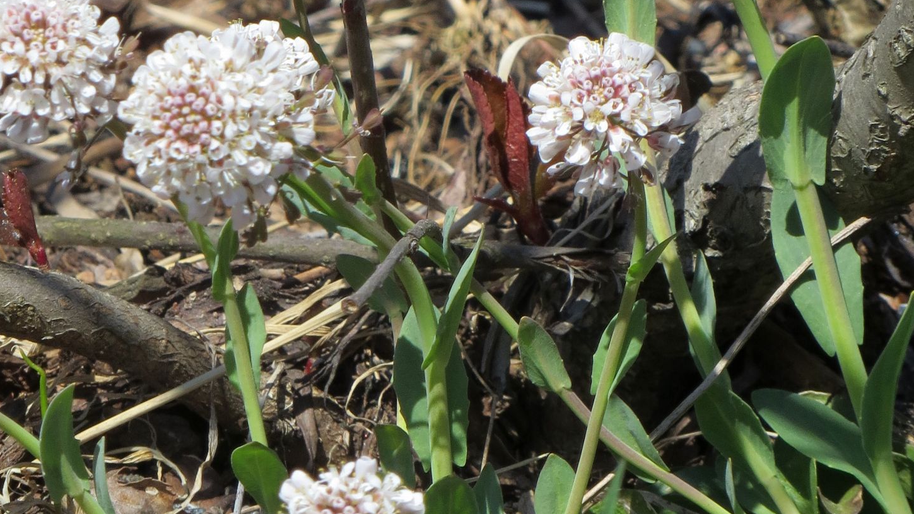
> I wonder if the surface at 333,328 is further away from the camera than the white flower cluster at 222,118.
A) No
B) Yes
B
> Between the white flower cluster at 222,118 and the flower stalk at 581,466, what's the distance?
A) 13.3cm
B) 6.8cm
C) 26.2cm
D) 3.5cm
B
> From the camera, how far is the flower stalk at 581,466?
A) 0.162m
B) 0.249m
B
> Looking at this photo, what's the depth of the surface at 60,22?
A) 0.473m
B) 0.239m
B
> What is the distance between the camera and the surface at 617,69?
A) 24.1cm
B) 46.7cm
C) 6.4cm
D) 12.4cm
A
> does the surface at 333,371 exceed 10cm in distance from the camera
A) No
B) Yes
B
